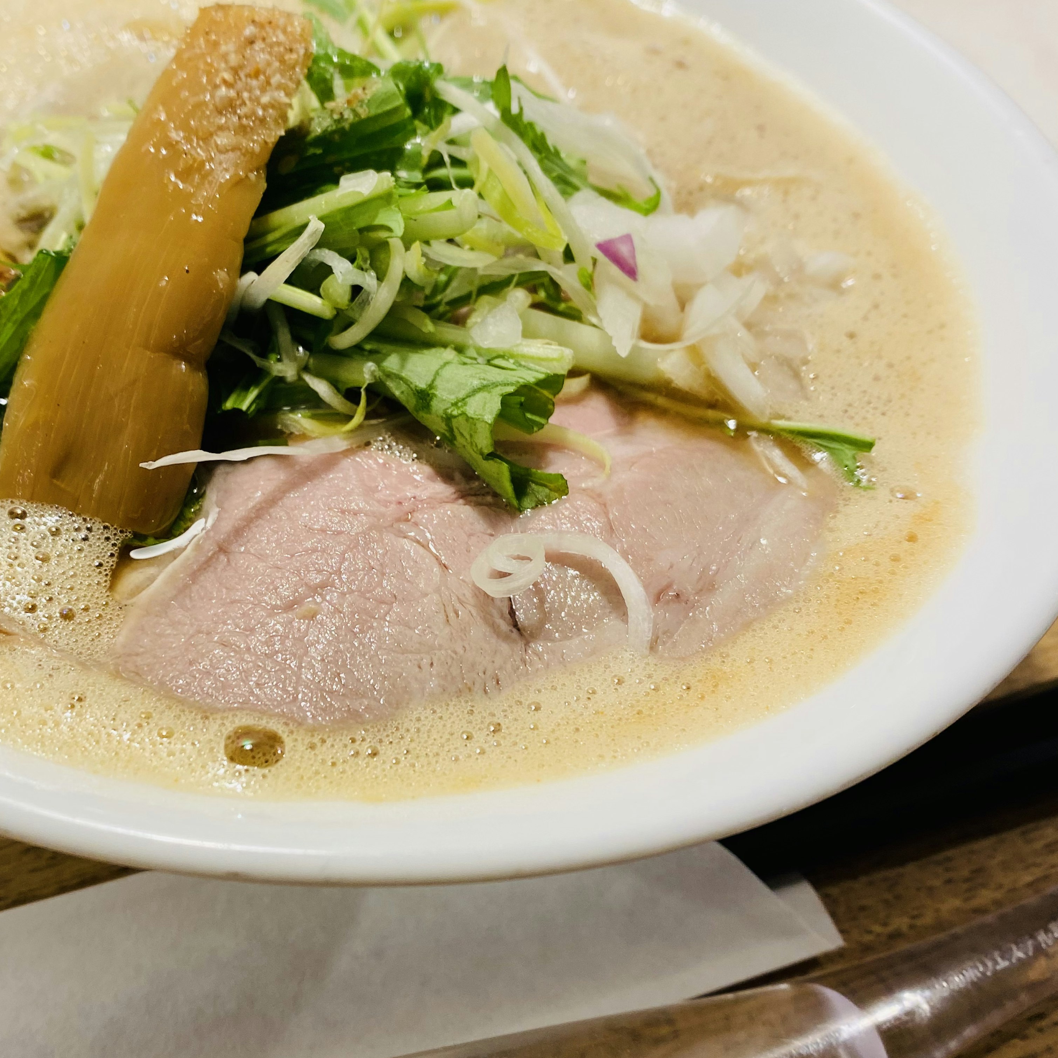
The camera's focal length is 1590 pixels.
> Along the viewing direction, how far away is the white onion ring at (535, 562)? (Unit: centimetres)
approximately 21.8 cm
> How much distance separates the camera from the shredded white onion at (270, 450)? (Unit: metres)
approximately 0.231 m
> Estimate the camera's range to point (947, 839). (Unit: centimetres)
approximately 25.4 cm
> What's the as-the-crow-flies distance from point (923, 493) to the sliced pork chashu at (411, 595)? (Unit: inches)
approximately 3.1 in
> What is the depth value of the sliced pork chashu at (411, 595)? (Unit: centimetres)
approximately 22.0 cm
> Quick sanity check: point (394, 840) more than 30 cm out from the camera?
no
